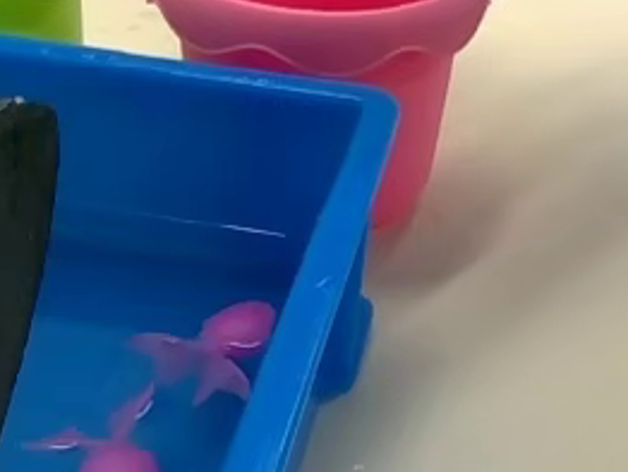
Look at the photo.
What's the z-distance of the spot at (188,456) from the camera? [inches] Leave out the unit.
9.6
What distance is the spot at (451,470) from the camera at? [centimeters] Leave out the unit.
25.7
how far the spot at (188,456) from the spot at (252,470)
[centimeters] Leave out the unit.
8.0
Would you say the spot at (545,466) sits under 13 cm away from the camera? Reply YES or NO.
NO
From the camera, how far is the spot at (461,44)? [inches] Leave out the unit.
12.1
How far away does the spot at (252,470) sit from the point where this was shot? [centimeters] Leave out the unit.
16.8
